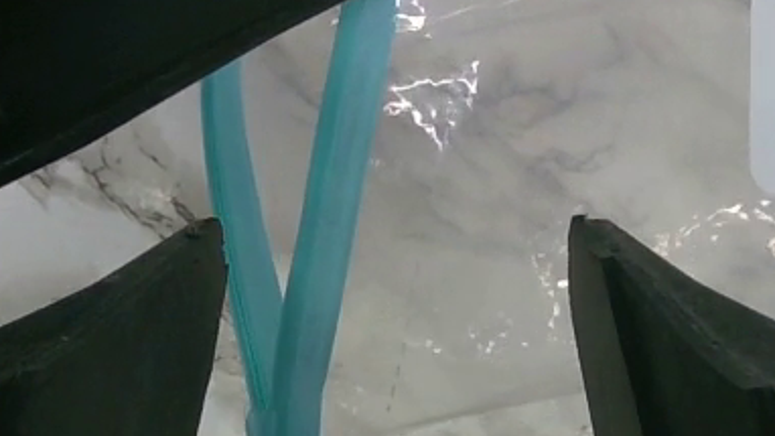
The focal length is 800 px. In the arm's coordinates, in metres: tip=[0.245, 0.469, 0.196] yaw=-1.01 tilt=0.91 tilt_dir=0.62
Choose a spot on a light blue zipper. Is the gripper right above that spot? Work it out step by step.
Light blue zipper: at (287, 333)
Where the gripper would land: (458, 203)
Offset right in the image ≈ -0.025 m
Offset up in the image ≈ -0.020 m
Image right, in the arm's axes = (cos(yaw), sin(yaw)) = (cos(-1.01), sin(-1.01)) = (0.532, -0.847)
Image up, in the arm's axes = (-sin(yaw), cos(yaw)) = (0.847, 0.532)
Move = offset right × image right + offset up × image up = -0.025 × (0.532, -0.847) + (-0.020) × (0.847, 0.532) = (-0.030, 0.011) m
Target = tip + move = (0.245, 0.469) + (-0.030, 0.011) = (0.215, 0.480) m
Distance to move = √((-0.030)² + 0.011²) = 0.032 m
Lined up (within 0.02 m)? 0.032 ≥ 0.02, so no
